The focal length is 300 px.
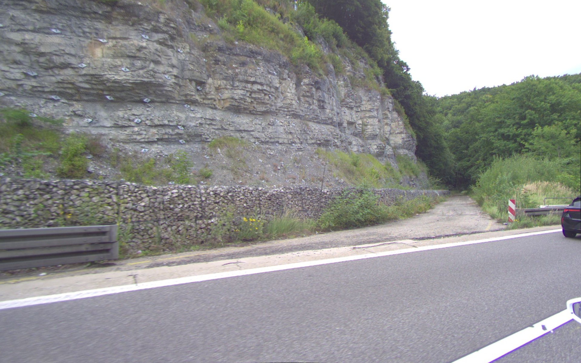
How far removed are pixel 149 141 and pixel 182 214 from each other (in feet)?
29.1

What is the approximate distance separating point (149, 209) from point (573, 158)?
45490 millimetres

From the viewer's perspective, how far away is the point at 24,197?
18.6 feet

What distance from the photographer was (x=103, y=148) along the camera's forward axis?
1307 centimetres

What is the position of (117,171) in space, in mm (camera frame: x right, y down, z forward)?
(-7474, -520, 12690)

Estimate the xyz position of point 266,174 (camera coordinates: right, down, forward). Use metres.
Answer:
(-1.59, -0.54, 17.72)

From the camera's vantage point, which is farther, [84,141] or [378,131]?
[378,131]

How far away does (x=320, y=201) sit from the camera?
11.9 meters

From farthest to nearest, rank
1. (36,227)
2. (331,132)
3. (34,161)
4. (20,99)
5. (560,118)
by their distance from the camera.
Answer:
(560,118) > (331,132) > (20,99) > (34,161) > (36,227)

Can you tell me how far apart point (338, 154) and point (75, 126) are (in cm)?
1864

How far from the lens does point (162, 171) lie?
13708mm

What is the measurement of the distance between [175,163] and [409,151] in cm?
5861

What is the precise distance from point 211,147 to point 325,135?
11.7 meters

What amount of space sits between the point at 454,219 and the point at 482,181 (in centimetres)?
1698

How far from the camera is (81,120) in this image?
13525 millimetres

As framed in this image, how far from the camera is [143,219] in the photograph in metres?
7.20

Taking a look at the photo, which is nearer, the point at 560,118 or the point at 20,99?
the point at 20,99

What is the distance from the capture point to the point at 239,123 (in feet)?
63.1

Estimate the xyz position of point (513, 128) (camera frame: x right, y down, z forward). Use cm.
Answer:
(3545, -850, 4776)

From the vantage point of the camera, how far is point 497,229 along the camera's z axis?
1186 centimetres

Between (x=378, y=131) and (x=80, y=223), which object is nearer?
(x=80, y=223)

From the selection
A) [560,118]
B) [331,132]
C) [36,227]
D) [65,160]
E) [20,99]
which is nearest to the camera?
[36,227]

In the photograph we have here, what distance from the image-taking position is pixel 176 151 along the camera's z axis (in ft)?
49.7
